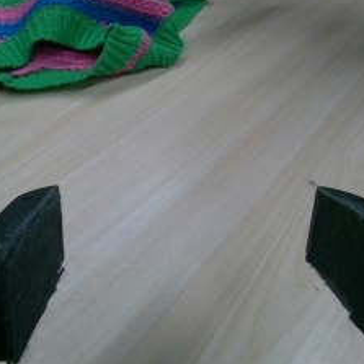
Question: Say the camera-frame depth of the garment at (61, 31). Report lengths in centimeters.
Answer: 21.8 cm, roughly.

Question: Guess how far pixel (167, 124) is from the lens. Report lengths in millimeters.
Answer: It's about 214 mm away.

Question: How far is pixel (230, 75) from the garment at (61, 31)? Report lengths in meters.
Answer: Straight line: 0.119 m.

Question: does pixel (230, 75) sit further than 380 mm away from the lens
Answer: No

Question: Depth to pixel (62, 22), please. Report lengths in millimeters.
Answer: 217 mm.

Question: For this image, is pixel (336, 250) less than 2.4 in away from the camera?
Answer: No

